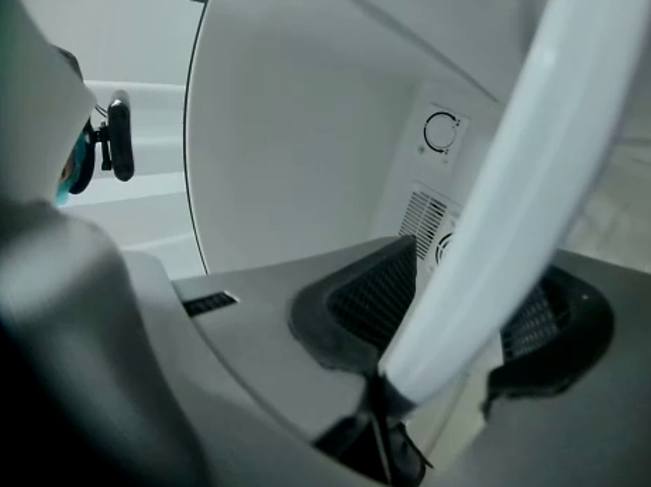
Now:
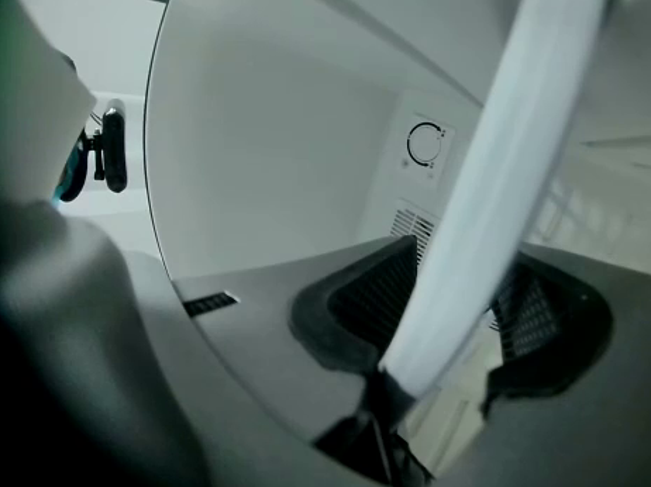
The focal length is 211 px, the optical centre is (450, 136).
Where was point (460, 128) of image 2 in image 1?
[474, 118]
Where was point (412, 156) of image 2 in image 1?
[428, 143]
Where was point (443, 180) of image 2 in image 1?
[458, 167]
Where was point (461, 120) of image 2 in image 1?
[476, 111]
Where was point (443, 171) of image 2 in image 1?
[457, 157]
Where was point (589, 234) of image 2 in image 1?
[588, 219]
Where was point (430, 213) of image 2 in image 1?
[444, 196]
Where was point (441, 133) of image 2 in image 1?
[456, 122]
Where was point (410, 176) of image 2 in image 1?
[426, 161]
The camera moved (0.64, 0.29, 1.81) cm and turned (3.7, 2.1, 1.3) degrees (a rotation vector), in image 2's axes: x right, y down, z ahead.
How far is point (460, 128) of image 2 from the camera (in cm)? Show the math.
Match in image 1: (474, 118)
Lens distortion: small
With the camera's turn undone = (474, 118) rotated by (-3.7, -2.1, -1.3) degrees = (466, 131)
Parallax in x = 466 - 460 = 6 px, too small to triangulate
Depth by eye ≈ 19.7 cm
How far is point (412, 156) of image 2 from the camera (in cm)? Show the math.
Match in image 1: (428, 143)
Lens distortion: small
With the camera's turn undone = (428, 143) rotated by (-3.7, -2.1, -1.3) degrees = (420, 157)
Parallax in x = 420 - 412 = 8 px, too small to triangulate
Depth by eye ≈ 21.5 cm
